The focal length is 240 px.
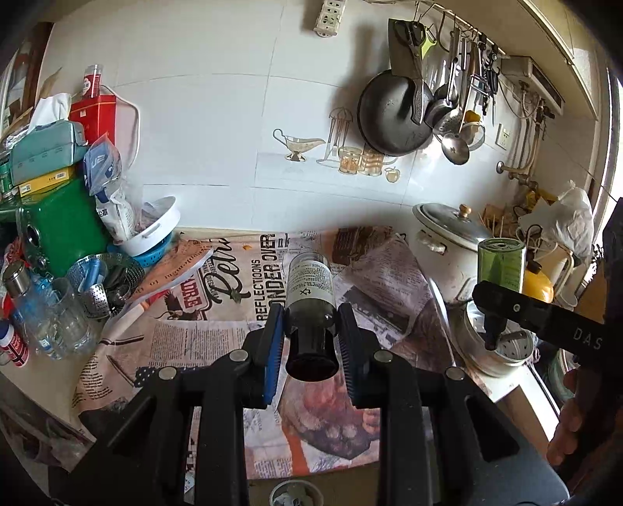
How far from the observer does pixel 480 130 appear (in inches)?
19.44

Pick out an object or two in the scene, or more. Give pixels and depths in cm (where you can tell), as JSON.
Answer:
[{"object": "newspaper-covered counter", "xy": [218, 334], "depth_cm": 38.4}, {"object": "metal strainer", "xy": [105, 284]}, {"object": "tiled wall", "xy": [218, 128], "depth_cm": 48.3}, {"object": "white bowl", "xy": [159, 225], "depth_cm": 42.6}, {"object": "small dark bottle", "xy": [310, 288], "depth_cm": 12.2}]

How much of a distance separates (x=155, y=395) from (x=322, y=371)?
65 mm

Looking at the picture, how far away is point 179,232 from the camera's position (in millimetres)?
577

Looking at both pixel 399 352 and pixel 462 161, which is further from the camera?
pixel 462 161

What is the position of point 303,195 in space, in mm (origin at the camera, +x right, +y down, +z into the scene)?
(-23, -146, 616)

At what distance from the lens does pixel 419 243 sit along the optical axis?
50.6cm

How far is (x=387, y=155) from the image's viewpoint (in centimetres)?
57.4

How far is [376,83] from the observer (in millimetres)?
425

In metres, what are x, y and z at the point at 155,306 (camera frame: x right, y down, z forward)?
(-0.313, 0.110, 0.395)

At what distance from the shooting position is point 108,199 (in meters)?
0.33

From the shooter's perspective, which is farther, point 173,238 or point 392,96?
point 173,238

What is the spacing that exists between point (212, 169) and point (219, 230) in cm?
16.8

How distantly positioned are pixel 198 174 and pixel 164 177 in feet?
0.32

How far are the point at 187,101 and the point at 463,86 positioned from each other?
2.287 ft

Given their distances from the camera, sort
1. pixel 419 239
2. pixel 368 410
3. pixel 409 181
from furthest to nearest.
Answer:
pixel 409 181
pixel 419 239
pixel 368 410

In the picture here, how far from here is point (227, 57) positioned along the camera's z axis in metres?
0.39

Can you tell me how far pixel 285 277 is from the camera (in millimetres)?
559
